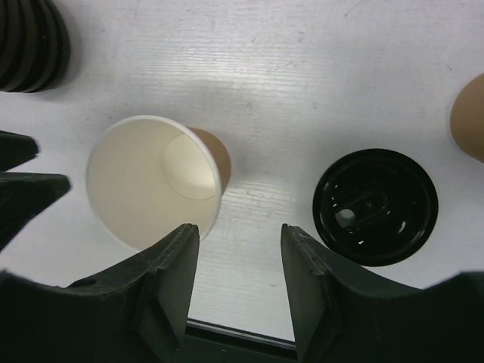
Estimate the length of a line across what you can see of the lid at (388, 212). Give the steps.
Actual span ≈ 8.8 cm
Endpoints: (320, 179), (429, 233)
Apparent span = √((429 − 320)² + (233 − 179)²) = 122 px
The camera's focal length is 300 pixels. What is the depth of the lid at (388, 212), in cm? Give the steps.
Depth = focal length × actual span / apparent span = 300 × 8.8 / 122 = 21.6 cm
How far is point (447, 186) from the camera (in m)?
0.229
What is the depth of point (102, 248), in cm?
30.8
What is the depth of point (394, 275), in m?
0.252
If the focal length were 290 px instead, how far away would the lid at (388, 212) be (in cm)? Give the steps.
Depth = focal length × actual span / apparent span = 290 × 8.8 / 122 = 20.9 cm
